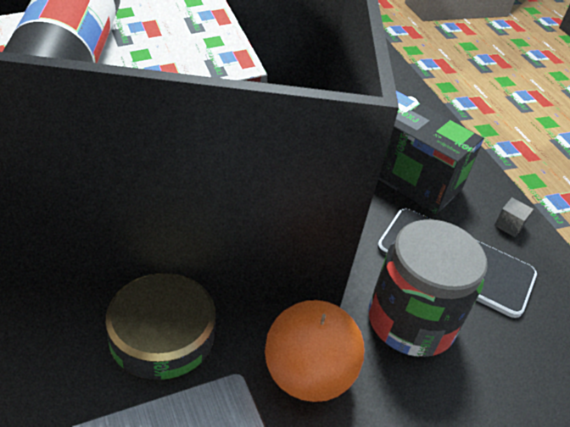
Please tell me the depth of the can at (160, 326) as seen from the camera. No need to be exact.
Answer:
47 cm
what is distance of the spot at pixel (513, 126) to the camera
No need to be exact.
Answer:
229 cm
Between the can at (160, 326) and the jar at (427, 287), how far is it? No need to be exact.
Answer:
21 cm
